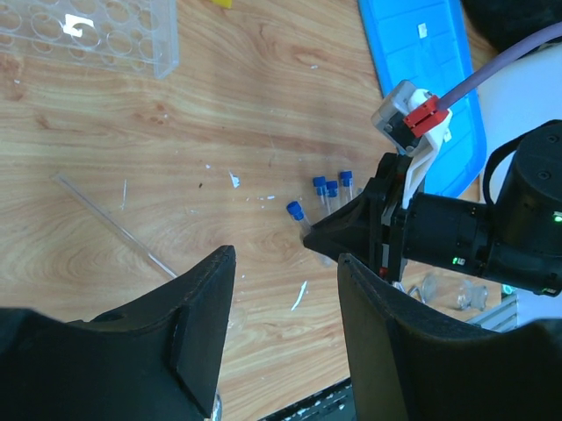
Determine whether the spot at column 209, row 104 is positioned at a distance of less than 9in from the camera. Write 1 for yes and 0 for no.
0

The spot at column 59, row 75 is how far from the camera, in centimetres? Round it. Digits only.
22

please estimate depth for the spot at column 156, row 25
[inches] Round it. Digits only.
10

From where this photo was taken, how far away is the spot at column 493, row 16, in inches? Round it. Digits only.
22

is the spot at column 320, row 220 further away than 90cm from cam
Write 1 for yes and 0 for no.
0

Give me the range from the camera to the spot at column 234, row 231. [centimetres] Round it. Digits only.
31

